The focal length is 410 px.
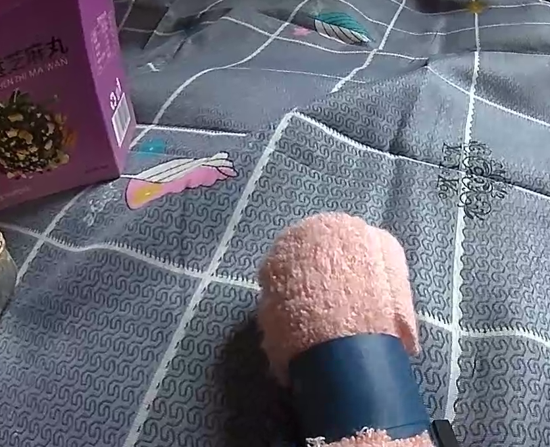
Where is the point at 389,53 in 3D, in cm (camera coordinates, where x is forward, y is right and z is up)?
(38.3, 10.5, 18.1)

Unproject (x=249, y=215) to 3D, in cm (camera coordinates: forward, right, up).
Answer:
(19.1, -1.2, 0.4)

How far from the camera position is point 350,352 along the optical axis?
100 millimetres

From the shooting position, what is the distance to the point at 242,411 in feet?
0.414

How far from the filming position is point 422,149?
0.749 feet

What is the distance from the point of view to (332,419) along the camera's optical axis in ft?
0.300

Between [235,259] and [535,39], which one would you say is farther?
[535,39]

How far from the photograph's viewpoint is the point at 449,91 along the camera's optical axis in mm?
271

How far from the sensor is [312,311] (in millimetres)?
112

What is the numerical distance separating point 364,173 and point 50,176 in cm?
18.0

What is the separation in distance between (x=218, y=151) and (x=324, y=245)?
0.432 feet

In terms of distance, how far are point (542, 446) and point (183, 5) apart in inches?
21.40

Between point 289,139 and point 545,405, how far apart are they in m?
0.178

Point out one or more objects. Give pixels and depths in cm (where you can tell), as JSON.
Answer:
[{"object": "purple carton", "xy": [31, 83]}, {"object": "rolled pink towel", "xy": [341, 301], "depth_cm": 11.2}]

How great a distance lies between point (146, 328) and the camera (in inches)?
5.98

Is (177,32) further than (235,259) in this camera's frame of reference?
Yes

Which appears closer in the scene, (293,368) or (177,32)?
(293,368)

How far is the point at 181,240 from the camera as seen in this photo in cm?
18.0
